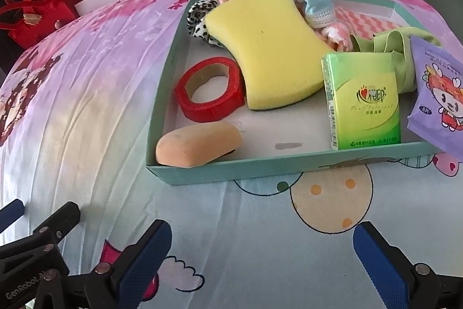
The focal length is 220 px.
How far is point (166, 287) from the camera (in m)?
0.109
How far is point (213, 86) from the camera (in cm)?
17.6
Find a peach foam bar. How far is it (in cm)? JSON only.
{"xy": [199, 144], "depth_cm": 10.7}
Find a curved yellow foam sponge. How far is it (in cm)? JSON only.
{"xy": [268, 49], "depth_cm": 13.8}
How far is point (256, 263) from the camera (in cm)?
11.7
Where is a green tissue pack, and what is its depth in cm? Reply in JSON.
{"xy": [363, 102], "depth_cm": 11.9}
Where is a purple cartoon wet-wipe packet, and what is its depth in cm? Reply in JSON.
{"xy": [442, 98], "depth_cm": 10.8}
